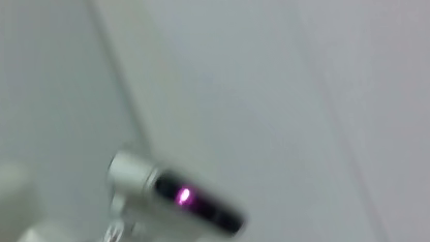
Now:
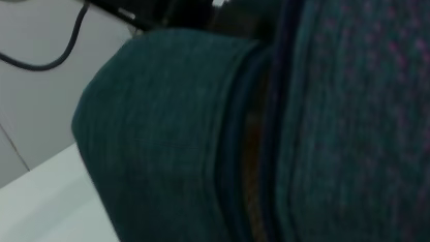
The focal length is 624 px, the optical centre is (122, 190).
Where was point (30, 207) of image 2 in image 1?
out of view
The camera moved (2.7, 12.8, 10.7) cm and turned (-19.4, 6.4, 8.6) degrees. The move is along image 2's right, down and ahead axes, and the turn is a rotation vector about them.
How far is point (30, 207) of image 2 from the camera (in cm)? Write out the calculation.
Match in image 1: out of view, so can't triangulate
Depth ≈ 58.0 cm
